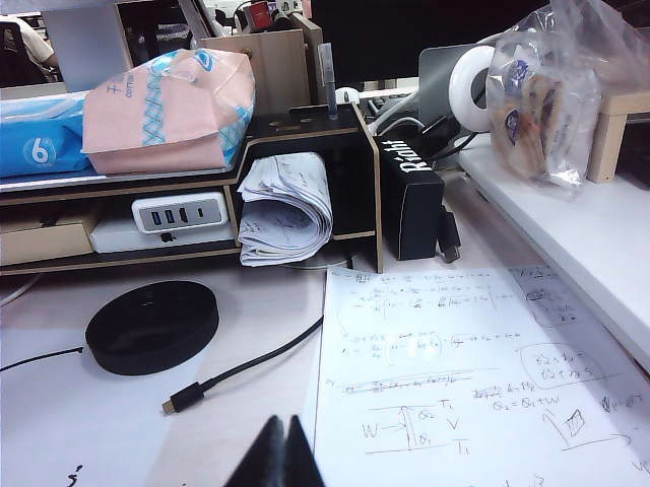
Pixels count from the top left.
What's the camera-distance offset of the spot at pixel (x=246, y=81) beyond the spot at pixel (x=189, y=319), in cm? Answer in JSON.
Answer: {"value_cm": 9.1}
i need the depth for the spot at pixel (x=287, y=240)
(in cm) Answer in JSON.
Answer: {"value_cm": 38.1}
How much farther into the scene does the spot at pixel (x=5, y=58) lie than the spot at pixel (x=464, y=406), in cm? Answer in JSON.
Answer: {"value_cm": 201.0}
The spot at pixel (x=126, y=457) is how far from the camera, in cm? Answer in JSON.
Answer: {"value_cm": 27.7}
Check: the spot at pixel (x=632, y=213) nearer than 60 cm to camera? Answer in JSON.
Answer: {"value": true}
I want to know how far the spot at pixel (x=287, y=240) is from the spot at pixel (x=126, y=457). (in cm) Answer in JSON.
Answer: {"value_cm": 18.7}
